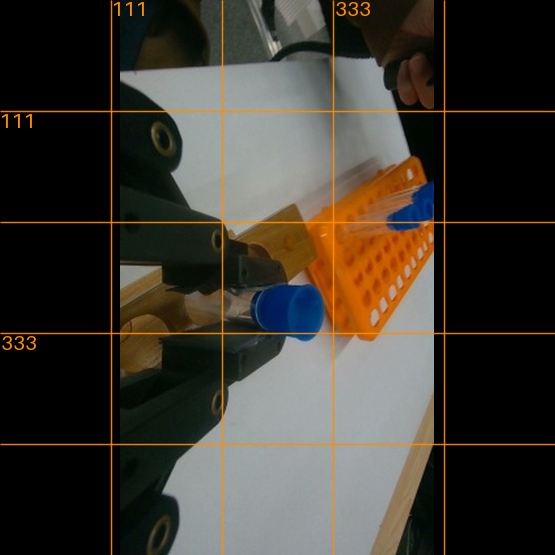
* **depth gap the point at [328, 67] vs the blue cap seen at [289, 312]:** 27.5 centimeters
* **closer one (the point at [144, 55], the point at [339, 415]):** the point at [144, 55]
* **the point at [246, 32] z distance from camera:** 112.7 centimeters
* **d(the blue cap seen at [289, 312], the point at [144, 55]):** 28.7 centimeters
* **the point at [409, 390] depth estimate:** 40.0 centimeters
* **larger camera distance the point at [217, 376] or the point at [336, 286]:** the point at [336, 286]
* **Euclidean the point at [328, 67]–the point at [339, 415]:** 40.5 centimeters
